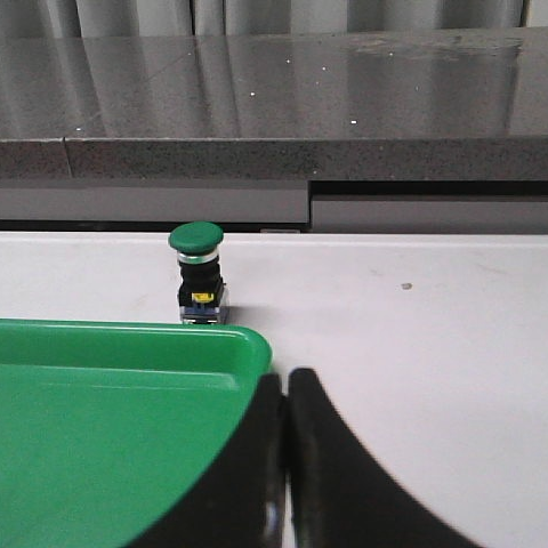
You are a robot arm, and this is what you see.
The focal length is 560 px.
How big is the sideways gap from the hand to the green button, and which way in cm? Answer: left 6.7
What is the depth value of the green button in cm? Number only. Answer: 38.7
